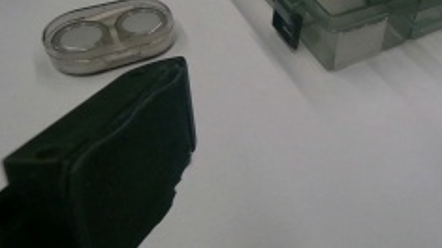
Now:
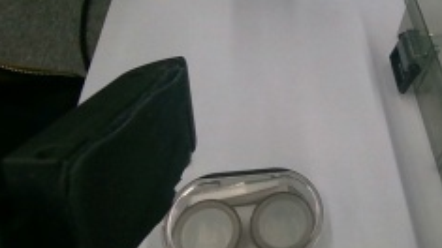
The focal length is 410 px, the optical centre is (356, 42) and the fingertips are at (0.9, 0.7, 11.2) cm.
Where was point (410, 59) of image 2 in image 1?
out of view
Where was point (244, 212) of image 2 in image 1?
[108, 22]
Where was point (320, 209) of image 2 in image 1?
[168, 10]
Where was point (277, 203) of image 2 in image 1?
[134, 15]
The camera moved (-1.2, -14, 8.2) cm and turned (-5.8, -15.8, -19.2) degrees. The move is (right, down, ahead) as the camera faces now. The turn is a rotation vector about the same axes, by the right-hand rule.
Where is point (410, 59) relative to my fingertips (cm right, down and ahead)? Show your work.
Match in image 1: out of view, so can't triangulate
Depth by eye ≈ 22.4 cm
Right of the camera = (x − centre x) × depth ÷ focal length = (410 − 356) × 22.4 ÷ 410 = 3.0 cm
Down from the camera = (y − centre y) × depth ÷ focal length = (59 − 42) × 22.4 ÷ 410 = 0.9 cm
Offset = (right, down, depth) − fingertips = (3.0, 0.9, 22.4) − (0.9, 0.7, 11.2) = (2.1, 0.2, 11.2) cm
Would closing now pinch that exact spot? no
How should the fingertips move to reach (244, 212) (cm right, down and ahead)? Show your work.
Match in image 1: (108, 22)
Lens distortion: small
Corrected for the turn = (108, 22) rotated by (5.8, 15.8, 19.2) degrees = (263, -71)
Disparity in y = -71 − 212 = -283 px
Pixels from centre = -71 − 42 = -113 px
Depth = (focal length × move down − pixels from centre × move ahead) ÷ disparity = (410 × (-14) − (-113) × 8.2) ÷ (-283) = (-5740 − (-926.6)) ÷ (-283) = -4813.4 ÷ (-283) = 17.0 cm
Right of the camera = (x − centre x) × depth ÷ focal length = (244 − 356) × 17.0 ÷ 410 = -4.6 cm
Down from the camera = (y − centre y) × depth ÷ focal length = (212 − 42) × 17.0 ÷ 410 = 7.0 cm
Offset = (right, down, depth) − fingertips = (-4.6, 7.0, 17.0) − (0.9, 0.7, 11.2) = (-5.5, 6.3, 5.8) cm
Would closing now pinch that exact spot? no
